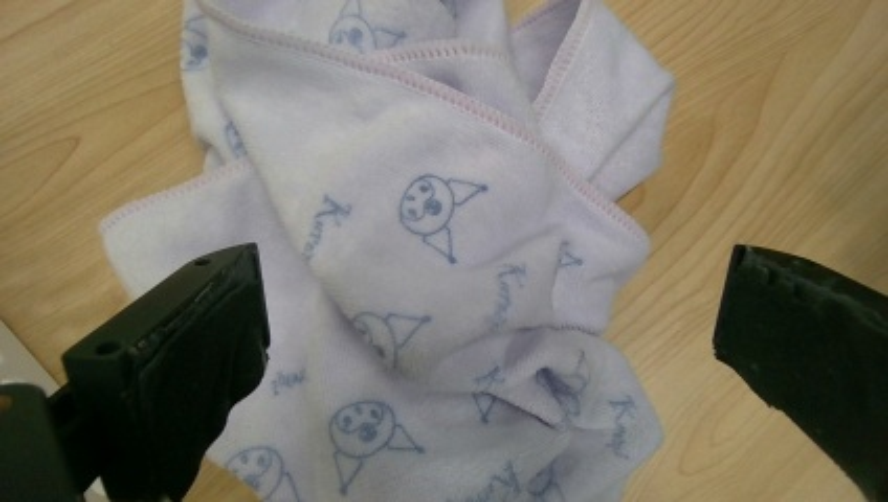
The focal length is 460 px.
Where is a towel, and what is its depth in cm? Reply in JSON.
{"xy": [451, 210], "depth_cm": 15.1}
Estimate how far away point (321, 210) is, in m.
0.146
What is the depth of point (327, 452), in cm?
14.5
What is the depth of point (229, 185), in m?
0.167
